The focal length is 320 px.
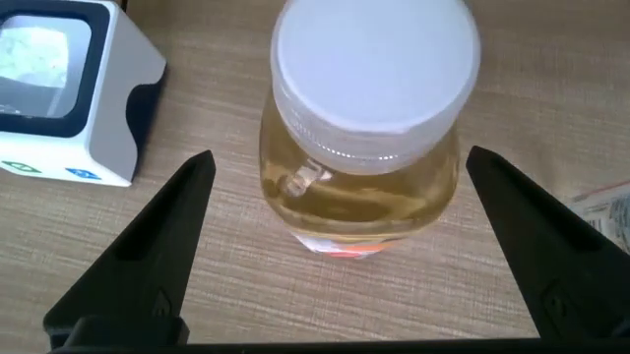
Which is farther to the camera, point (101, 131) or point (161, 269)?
point (101, 131)

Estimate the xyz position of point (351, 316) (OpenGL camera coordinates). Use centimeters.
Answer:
(2.6, -9.6, -21.9)

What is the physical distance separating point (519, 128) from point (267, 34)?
0.742 ft

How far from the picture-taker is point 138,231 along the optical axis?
80mm

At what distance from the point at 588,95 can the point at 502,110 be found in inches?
2.68

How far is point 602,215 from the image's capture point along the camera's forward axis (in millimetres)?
169

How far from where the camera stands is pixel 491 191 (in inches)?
4.08

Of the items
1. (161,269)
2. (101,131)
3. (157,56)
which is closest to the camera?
(161,269)

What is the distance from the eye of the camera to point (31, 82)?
0.699 feet

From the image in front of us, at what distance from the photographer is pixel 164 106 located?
27.6 cm

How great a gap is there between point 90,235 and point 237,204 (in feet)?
0.388

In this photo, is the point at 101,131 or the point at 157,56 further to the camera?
the point at 157,56

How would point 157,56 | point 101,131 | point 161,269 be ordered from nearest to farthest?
point 161,269 < point 101,131 < point 157,56

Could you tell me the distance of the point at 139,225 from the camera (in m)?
0.082

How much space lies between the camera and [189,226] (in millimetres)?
96

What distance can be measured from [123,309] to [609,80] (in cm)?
34.9

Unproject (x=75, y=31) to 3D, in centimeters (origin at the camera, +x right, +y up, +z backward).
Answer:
(-16.2, 9.8, -21.9)

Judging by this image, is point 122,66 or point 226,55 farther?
point 226,55

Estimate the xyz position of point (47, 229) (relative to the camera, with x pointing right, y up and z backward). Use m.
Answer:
(-0.210, -0.043, -0.253)

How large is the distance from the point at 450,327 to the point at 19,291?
0.313 m

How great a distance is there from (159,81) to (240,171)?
0.372ft

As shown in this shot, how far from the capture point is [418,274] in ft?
0.732

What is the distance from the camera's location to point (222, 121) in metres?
0.270
